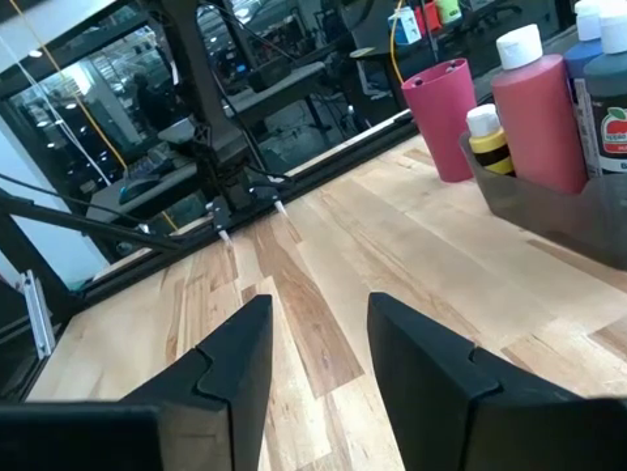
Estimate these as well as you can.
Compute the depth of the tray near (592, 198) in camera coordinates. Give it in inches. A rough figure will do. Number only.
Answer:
12
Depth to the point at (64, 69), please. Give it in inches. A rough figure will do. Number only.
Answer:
136
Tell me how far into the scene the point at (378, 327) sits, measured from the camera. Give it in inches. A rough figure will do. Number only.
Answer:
4
